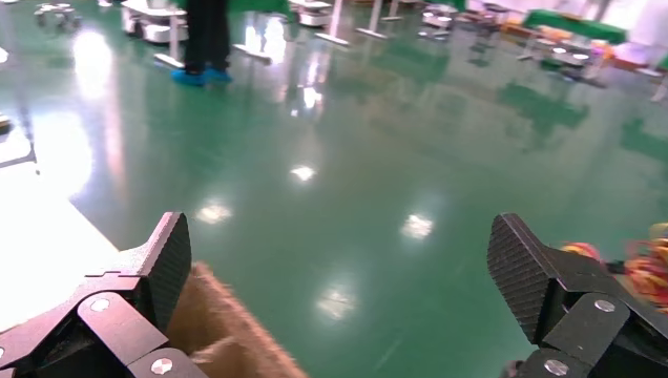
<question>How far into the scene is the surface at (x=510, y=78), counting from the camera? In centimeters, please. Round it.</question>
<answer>Approximately 522 centimeters.</answer>
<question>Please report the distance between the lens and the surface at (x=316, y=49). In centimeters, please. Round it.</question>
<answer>Approximately 496 centimeters.</answer>
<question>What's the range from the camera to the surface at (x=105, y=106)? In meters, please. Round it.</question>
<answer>Approximately 2.99 meters.</answer>
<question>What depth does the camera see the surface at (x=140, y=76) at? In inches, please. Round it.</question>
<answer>Approximately 140 inches.</answer>
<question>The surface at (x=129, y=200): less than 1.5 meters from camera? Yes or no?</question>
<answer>No.</answer>
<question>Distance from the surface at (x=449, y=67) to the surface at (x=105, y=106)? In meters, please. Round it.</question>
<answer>Approximately 3.64 meters.</answer>
